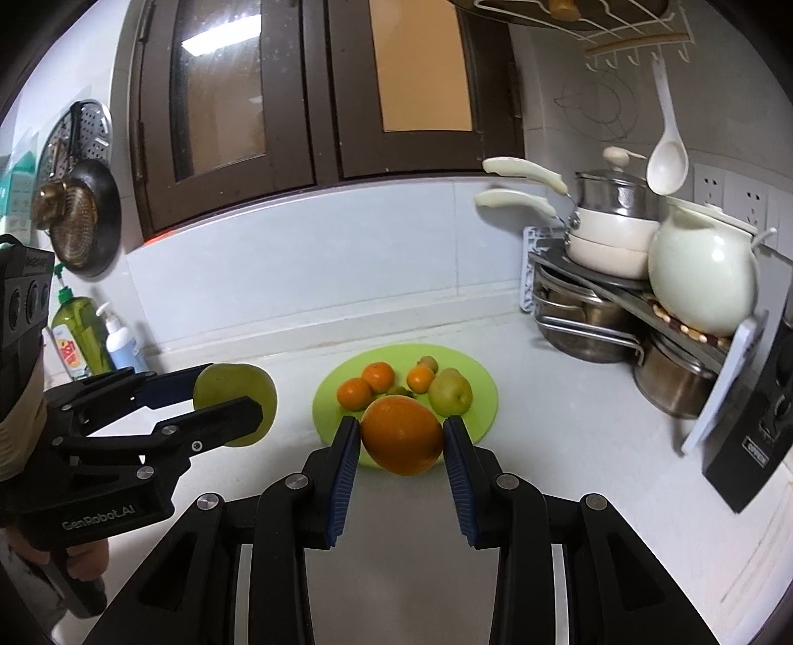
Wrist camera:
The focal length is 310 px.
Before the grasp: does the large orange seen at column 400, row 433 fit within a 6 centimeters grip aperture?
A) Yes
B) No
=> A
Please tell me the depth of the large orange seen at column 400, row 433 as seen from the camera.
A) 11 centimeters
B) 18 centimeters
C) 49 centimeters
D) 30 centimeters
=> A
Compute the depth of the small orange seen at column 378, row 375 in camera coordinates.
A) 37 centimeters
B) 66 centimeters
C) 20 centimeters
=> A
What's the distance between the green apple seen at column 450, row 393 and the green plate seen at column 326, row 411?
A) 14 centimeters
B) 8 centimeters
=> A
